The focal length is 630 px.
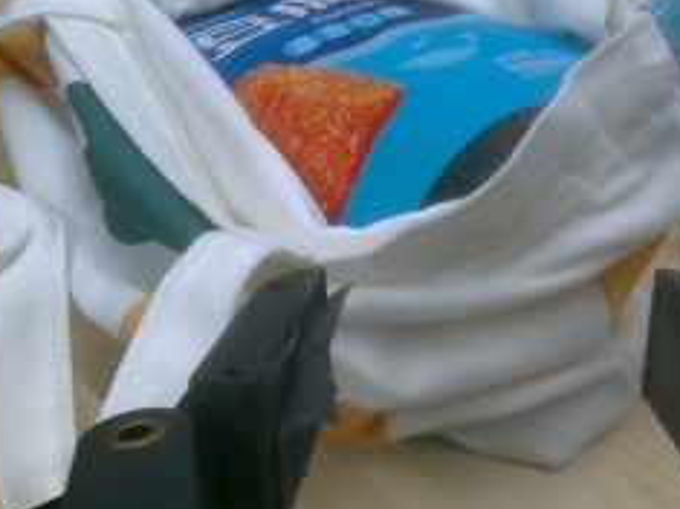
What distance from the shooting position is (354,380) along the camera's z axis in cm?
15.9

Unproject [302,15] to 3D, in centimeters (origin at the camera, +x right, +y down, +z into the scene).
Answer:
(-1.5, -10.1, 27.3)

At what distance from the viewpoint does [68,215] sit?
0.256 meters

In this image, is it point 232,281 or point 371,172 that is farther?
point 371,172

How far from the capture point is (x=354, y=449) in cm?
22.4

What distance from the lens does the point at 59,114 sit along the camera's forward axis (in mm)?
277

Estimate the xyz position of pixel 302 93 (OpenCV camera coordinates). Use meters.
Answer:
(-0.012, -0.056, 0.223)

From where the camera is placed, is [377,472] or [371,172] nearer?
[371,172]

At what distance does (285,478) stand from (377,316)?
0.282 feet

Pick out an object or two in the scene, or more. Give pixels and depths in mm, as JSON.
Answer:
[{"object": "cloth", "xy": [499, 342], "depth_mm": 171}]

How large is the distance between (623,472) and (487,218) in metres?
0.118

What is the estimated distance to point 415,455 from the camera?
219mm

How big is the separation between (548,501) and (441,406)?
6.0 cm

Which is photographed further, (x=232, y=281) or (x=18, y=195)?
(x=18, y=195)

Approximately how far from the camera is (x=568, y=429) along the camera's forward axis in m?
0.200

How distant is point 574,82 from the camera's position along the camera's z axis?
148 mm

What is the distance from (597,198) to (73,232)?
0.618 ft

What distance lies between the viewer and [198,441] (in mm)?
70
